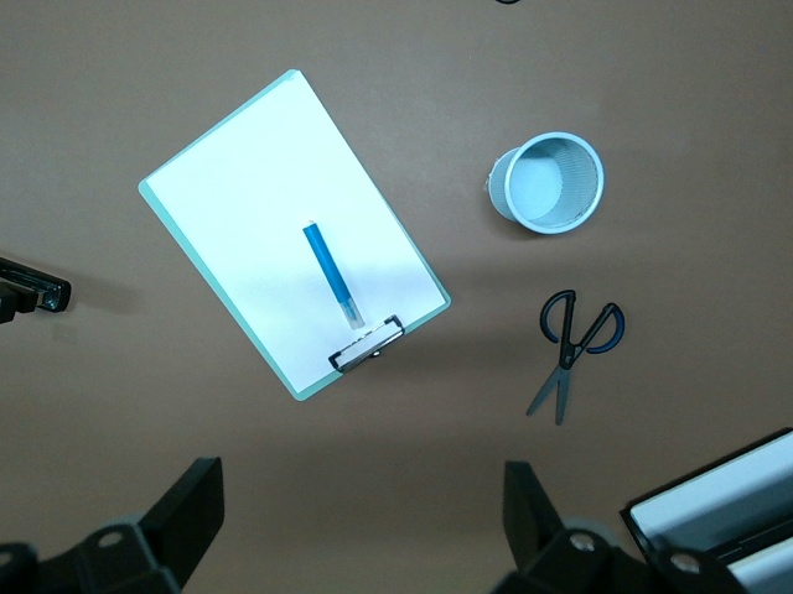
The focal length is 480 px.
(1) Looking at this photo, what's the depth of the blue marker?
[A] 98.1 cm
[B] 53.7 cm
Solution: [B]
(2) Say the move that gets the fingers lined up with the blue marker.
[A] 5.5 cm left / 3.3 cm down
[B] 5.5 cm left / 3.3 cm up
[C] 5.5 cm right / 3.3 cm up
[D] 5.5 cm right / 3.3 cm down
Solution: [B]
